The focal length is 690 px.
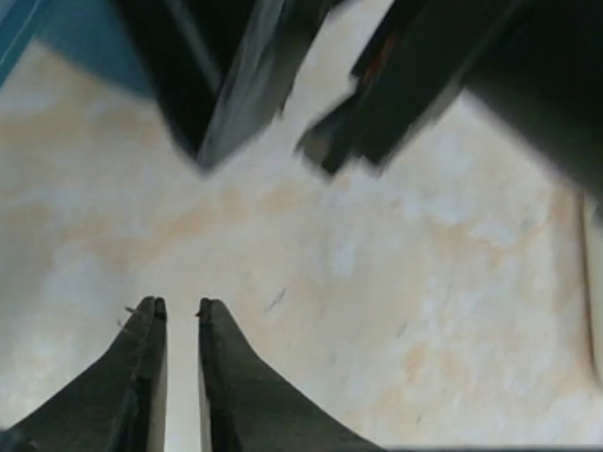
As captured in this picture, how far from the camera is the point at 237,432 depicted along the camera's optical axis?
0.08 metres

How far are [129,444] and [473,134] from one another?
0.767 ft

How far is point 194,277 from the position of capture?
0.650 ft

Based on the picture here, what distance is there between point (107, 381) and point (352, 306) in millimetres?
155

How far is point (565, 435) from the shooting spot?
13.39 inches

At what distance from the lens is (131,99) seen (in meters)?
0.18

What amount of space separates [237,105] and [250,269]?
99mm

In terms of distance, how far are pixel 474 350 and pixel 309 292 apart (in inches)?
3.75

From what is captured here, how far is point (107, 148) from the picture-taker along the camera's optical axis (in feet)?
0.58

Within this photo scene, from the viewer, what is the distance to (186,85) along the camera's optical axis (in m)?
0.14

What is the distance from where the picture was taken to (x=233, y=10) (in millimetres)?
127

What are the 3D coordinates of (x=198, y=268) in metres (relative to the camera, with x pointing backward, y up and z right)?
(-0.199, -0.012, -0.031)

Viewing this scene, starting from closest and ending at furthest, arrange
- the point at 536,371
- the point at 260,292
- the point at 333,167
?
1. the point at 333,167
2. the point at 260,292
3. the point at 536,371

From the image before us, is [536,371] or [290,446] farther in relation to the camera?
[536,371]

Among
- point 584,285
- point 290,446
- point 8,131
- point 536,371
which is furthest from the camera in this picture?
point 584,285

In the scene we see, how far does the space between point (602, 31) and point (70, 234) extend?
12.5 cm

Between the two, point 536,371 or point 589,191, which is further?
point 536,371

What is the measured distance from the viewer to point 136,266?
185 millimetres

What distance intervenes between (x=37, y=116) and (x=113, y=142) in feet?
0.07

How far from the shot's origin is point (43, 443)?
7.1 cm

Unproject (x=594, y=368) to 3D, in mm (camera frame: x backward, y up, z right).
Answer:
(-355, -68, 137)

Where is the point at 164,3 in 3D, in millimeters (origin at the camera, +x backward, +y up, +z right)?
(-137, 45, -28)

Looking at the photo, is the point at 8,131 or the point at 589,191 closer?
the point at 589,191
